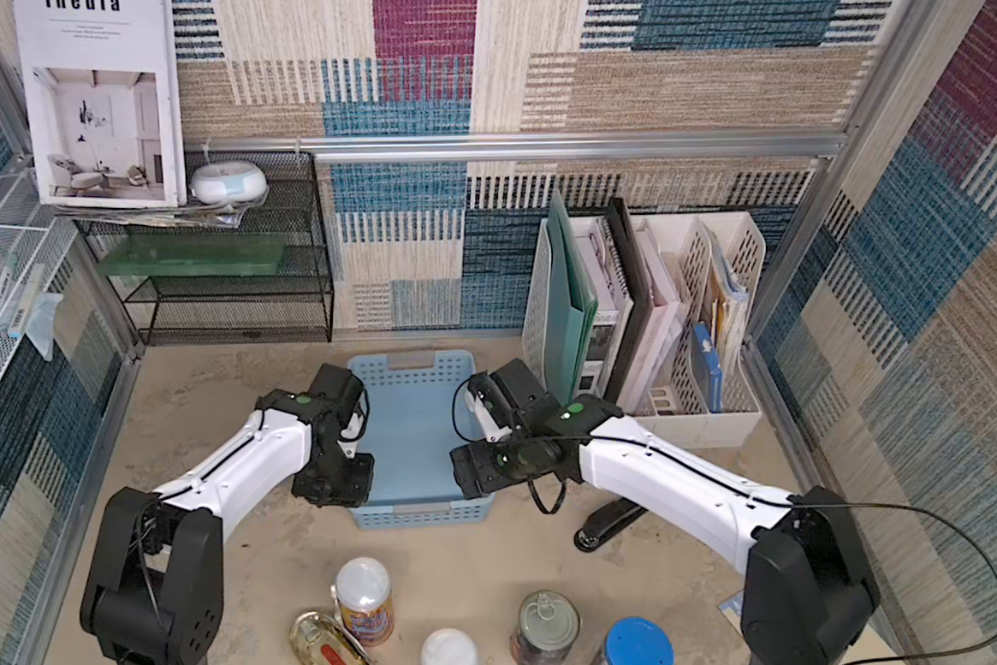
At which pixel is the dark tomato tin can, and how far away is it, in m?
(548, 625), 0.784 m
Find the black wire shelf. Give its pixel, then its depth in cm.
(249, 260), 96.3 cm
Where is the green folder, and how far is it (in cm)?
(571, 307), 83.1 cm
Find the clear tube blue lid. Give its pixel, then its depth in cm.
(636, 654), 66.2 cm
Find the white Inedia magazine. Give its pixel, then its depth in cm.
(106, 108), 79.4 cm
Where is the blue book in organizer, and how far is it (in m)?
(702, 334), 0.976 m
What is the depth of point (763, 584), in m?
0.474
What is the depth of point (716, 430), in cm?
102.5
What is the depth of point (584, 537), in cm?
94.6
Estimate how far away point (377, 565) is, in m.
0.790
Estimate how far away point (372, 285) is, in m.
1.192
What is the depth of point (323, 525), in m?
0.979
